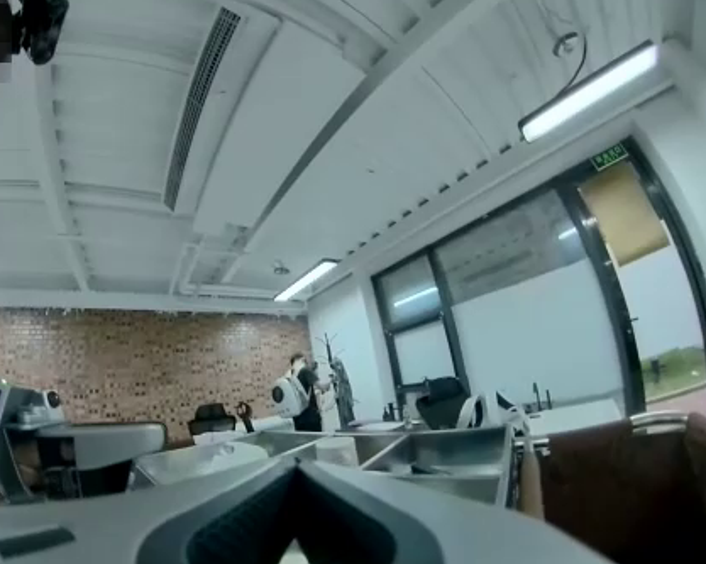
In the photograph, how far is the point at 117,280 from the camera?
271.3cm

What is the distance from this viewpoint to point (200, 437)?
2.759 feet

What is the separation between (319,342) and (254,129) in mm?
3459

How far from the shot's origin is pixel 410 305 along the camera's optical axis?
11.654ft

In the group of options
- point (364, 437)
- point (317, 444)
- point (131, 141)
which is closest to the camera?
point (317, 444)

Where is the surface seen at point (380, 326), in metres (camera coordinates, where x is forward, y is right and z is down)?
(3.657, 0.394, 0.617)

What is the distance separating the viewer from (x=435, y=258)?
338.0 cm

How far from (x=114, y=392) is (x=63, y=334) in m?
1.120

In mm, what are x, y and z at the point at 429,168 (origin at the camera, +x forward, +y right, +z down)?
(2584, 780, -1144)

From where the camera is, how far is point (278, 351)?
4.117 meters

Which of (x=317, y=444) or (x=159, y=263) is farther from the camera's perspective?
(x=159, y=263)

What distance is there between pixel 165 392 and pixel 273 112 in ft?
11.708

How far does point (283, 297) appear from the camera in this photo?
11.770 feet

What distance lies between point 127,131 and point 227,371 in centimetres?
331.5

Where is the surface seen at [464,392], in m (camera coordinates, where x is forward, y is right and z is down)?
(1.963, 0.949, 0.863)

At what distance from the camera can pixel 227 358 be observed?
351.5 centimetres

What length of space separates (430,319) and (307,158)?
2.369m

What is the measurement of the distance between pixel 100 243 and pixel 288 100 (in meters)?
2.602

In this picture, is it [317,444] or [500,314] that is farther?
[500,314]

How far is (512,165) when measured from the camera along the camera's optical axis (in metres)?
2.436

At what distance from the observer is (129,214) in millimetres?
1938

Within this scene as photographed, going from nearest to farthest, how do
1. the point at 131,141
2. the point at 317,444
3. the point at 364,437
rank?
the point at 317,444, the point at 364,437, the point at 131,141
